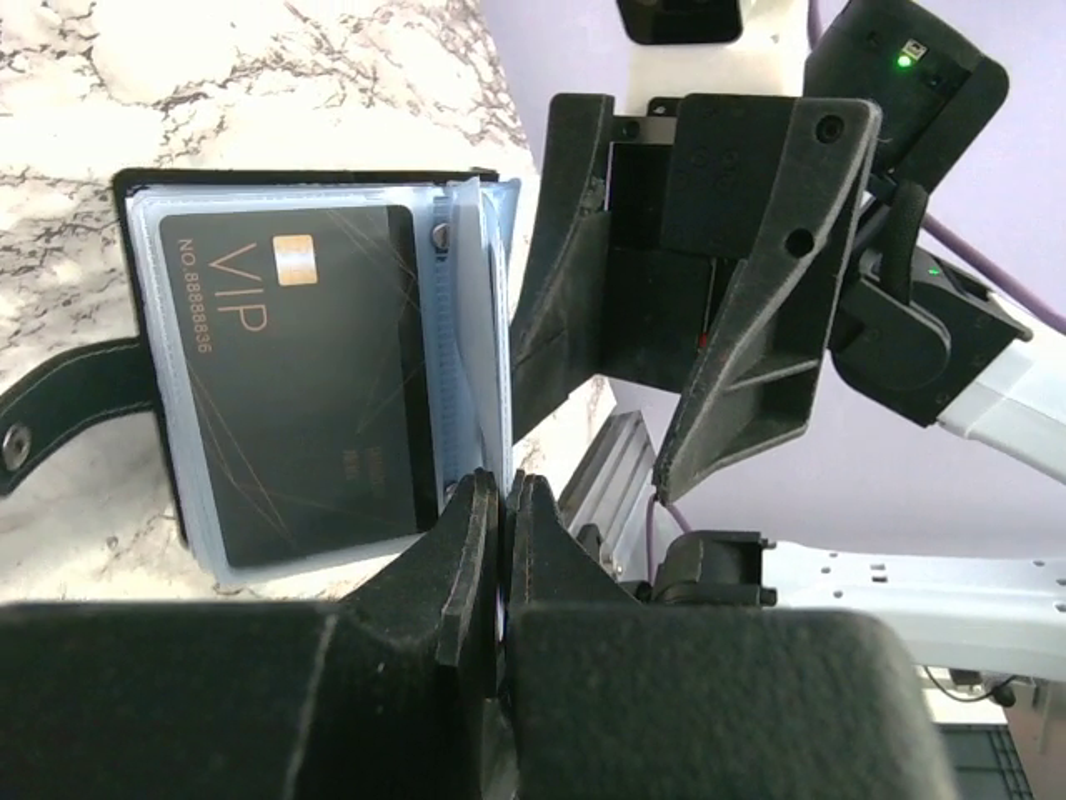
Q1. Determine whether the black VIP card is narrower than 0.1 meters.
A1. yes

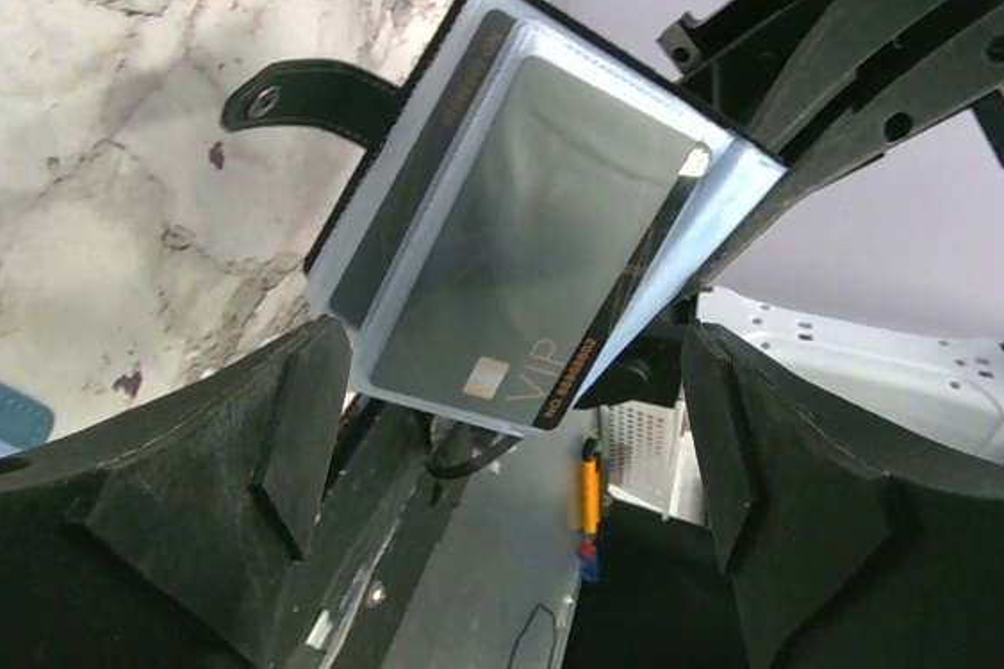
Q2. Determine whether the grey VIP card at (571, 177) is narrower than 0.02 meters.
A2. no

